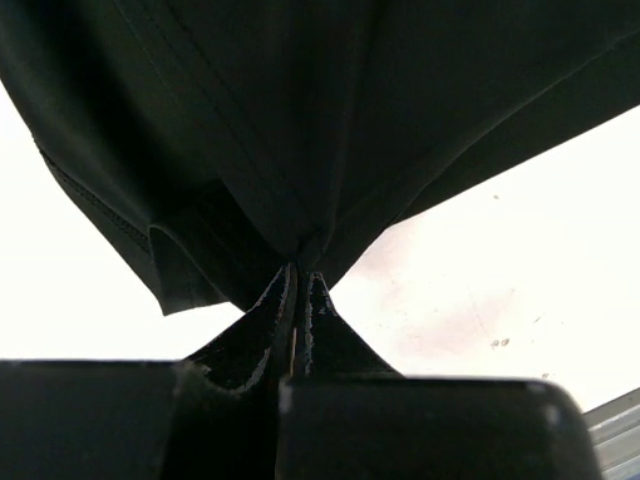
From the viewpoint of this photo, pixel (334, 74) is 6.9 inches away.
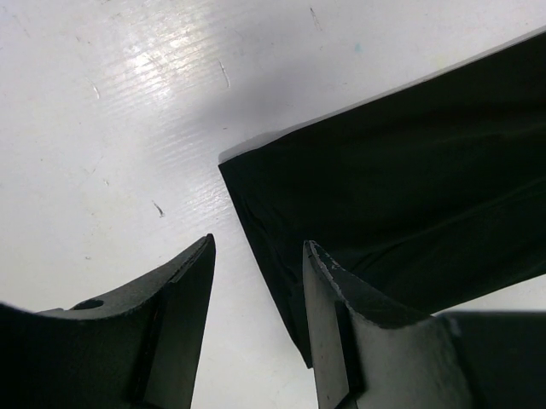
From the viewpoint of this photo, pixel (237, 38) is 8.0 inches away.
